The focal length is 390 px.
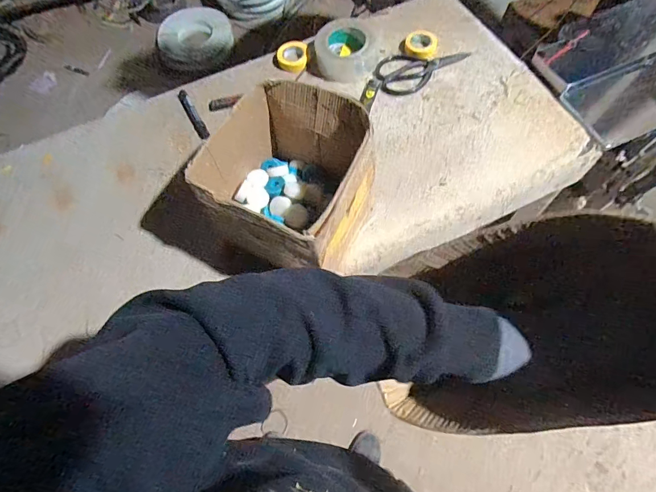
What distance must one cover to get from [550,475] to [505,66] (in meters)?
1.295

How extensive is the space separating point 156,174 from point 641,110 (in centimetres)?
137.6

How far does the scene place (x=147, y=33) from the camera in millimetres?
2070

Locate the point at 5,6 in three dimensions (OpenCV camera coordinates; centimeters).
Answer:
(-142.9, -106.1, 174.2)

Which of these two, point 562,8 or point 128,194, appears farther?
point 562,8

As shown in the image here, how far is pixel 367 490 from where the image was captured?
472 millimetres

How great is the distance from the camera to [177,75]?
2.066 meters

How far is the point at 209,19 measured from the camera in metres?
1.940

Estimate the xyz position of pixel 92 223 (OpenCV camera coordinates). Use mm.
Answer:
(-423, -40, 707)

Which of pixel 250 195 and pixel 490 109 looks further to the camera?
pixel 490 109

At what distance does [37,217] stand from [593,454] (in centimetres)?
169.9

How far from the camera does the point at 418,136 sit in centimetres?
70.8

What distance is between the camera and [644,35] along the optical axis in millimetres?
985

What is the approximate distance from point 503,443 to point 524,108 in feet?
3.648

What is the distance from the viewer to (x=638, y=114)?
1200 mm

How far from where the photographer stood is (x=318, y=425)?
1421mm

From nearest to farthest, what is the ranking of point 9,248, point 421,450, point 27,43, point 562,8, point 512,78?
point 9,248 → point 512,78 → point 562,8 → point 421,450 → point 27,43

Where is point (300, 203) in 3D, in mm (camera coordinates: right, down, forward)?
(-40, -63, 582)

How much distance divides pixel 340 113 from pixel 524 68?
448mm

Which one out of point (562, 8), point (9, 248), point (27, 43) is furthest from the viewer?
point (27, 43)

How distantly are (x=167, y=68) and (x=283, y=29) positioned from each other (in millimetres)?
653

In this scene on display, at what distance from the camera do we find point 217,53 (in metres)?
2.034

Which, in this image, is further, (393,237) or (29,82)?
(29,82)
